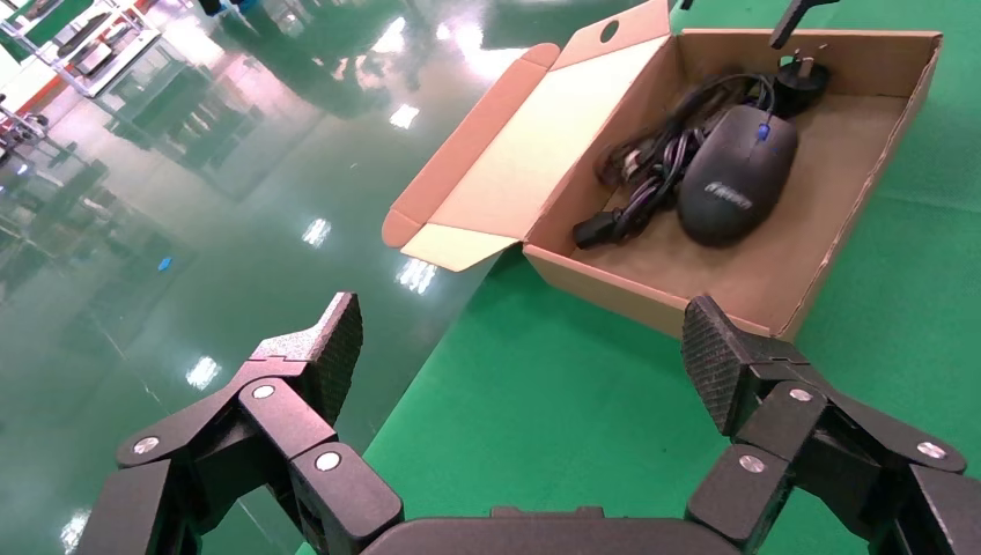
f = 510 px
Input: How much jaw opening does the mouse require?
Output: 2.4 inches
Input: Need the mouse's length.
Output: 3.8 inches
Input: Of the two, the mouse and the box, which is closest to the camera?
Output: The mouse
Input: What is the distance between the mouse seen at (737, 174) and the box seen at (506, 187), measured point to point?
Output: 7.8 inches
